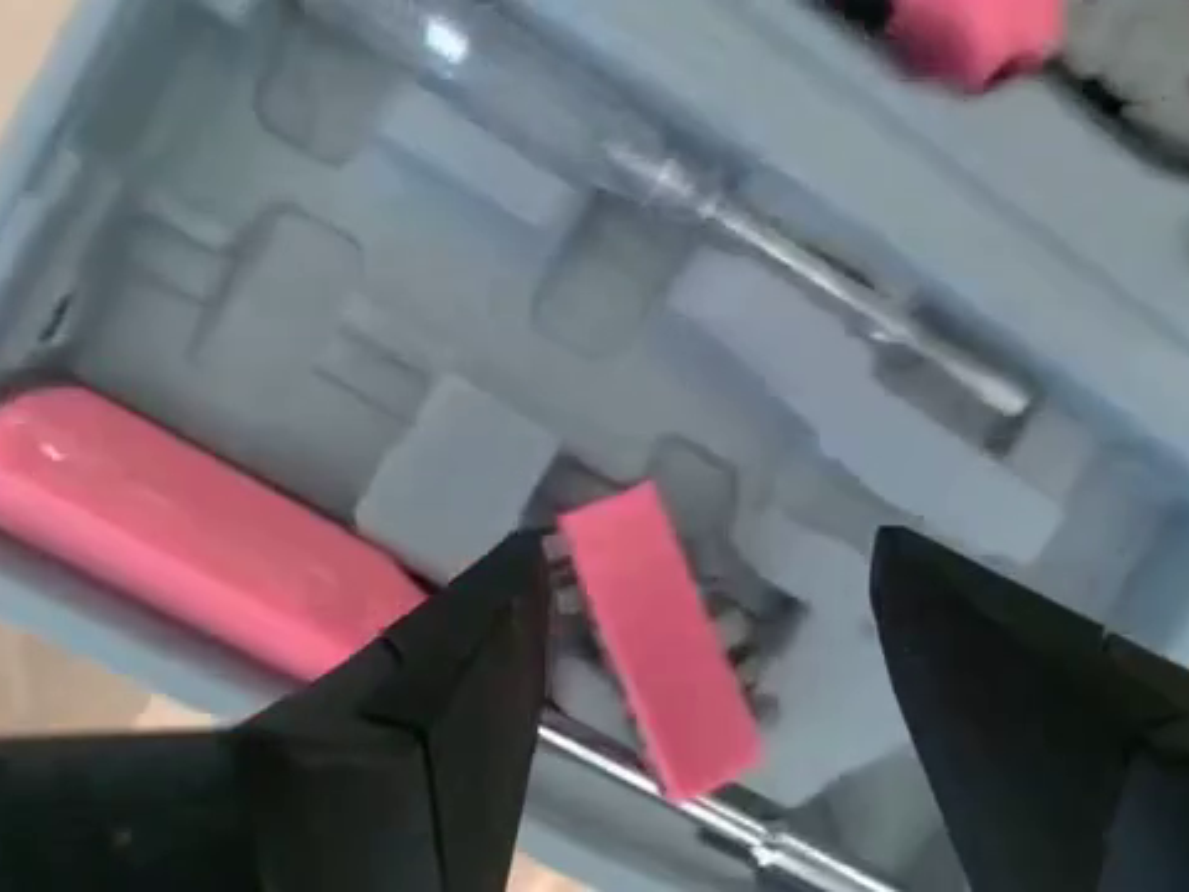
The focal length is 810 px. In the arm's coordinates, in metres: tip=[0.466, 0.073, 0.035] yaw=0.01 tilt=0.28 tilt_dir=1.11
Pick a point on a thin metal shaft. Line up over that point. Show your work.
Thin metal shaft: pixel (808, 261)
Where the gripper would land: (672, 522)
Gap right in the picture ≈ 0.022 m
Gap up in the picture ≈ 0.048 m
Picture right, in the arm's axes = (cos(yaw), sin(yaw)) = (cos(0.01), sin(0.01)) = (1.000, 0.010)
Picture up, in the arm's axes = (-sin(yaw), cos(yaw)) = (-0.010, 1.000)
Move = gap right × picture right + gap up × picture up = 0.022 × (1.000, 0.010) + 0.048 × (-0.010, 1.000) = (0.022, 0.048) m
Goal = tip + move = (0.466, 0.073) + (0.022, 0.048) = (0.488, 0.121) m
Length of the move = √(0.022² + 0.048²) = 0.053 m
Lined up to begin with (within 0.02 m)? 0.053 ≥ 0.02, so no
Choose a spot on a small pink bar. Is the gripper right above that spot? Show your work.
Small pink bar: pixel (652, 630)
Where the gripper would land: (672, 522)
Gap right in the picture ≈ -0.007 m
Gap up in the picture ≈ -0.015 m
Picture right, in the arm's axes = (cos(yaw), sin(yaw)) = (cos(0.01), sin(0.01)) = (1.000, 0.010)
Picture up, in the arm's axes = (-sin(yaw), cos(yaw)) = (-0.010, 1.000)
Move = gap right × picture right + gap up × picture up = -0.007 × (1.000, 0.010) + (-0.015) × (-0.010, 1.000) = (-0.007, -0.015) m
Goal = tip + move = (0.466, 0.073) + (-0.007, -0.015) = (0.459, 0.058) m
Length of the move = √((-0.007)² + (-0.015)²) = 0.017 m
Lined up (within 0.02 m)? 0.017 < 0.02, so yes
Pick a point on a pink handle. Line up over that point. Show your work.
Pink handle: pixel (179, 536)
Where the gripper would land: (672, 522)
Gap right in the picture ≈ -0.083 m
Gap up in the picture ≈ 0.001 m
Picture right, in the arm's axes = (cos(yaw), sin(yaw)) = (cos(0.01), sin(0.01)) = (1.000, 0.010)
Picture up, in the arm's axes = (-sin(yaw), cos(yaw)) = (-0.010, 1.000)
Move = gap right × picture right + gap up × picture up = -0.083 × (1.000, 0.010) + 0.001 × (-0.010, 1.000) = (-0.083, 0.000) m
Goal = tip + move = (0.466, 0.073) + (-0.083, 0.000) = (0.383, 0.073) m
Length of the move = √((-0.083)² + 0.000²) = 0.083 m
Lined up to begin with (within 0.02 m)? 0.083 ≥ 0.02, so no
